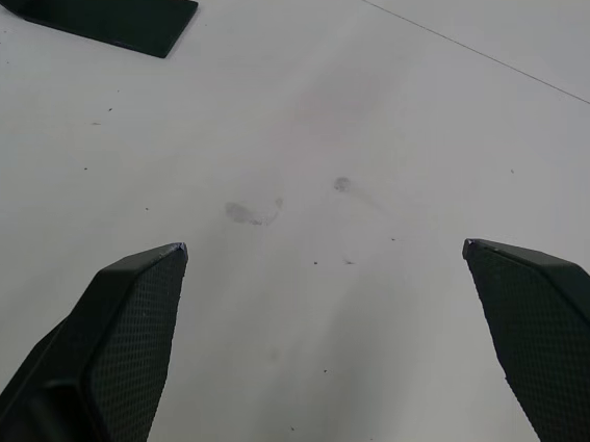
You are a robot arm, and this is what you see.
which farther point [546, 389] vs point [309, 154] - Point [309, 154]
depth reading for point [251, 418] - 13.7 cm
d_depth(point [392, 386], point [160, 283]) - 6.5 cm
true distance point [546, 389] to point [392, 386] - 8.3 cm
